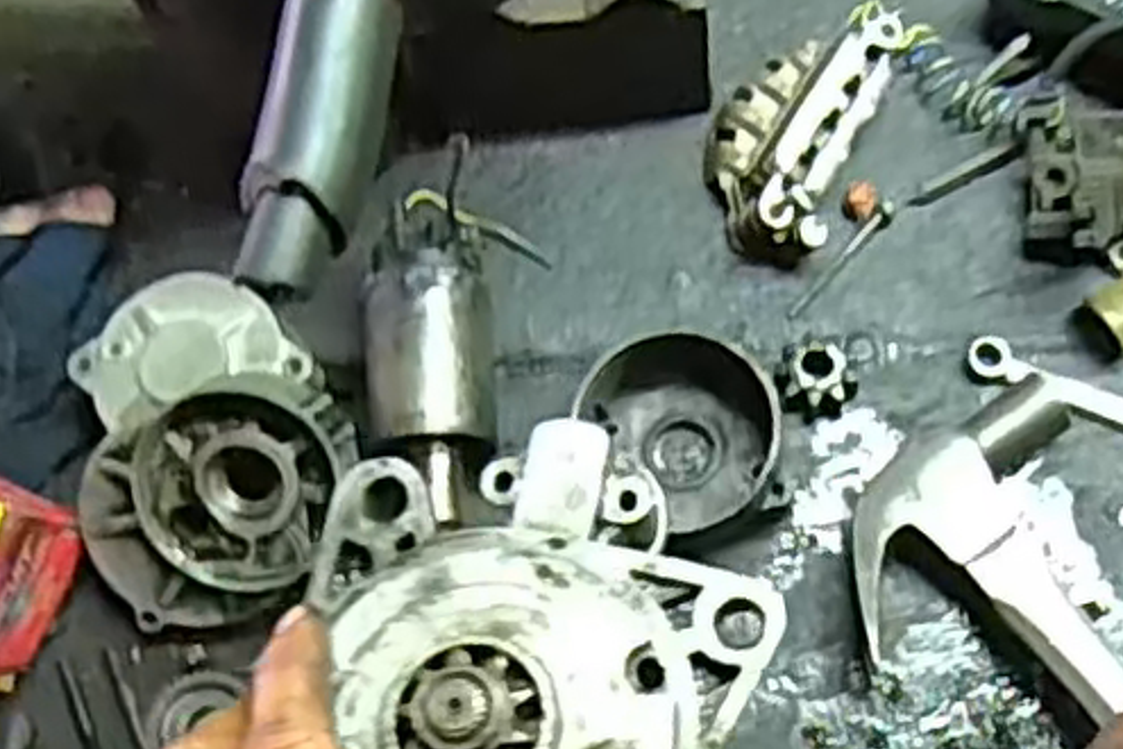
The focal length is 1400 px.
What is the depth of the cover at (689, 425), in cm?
56.1
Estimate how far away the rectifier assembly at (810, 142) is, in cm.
60.2
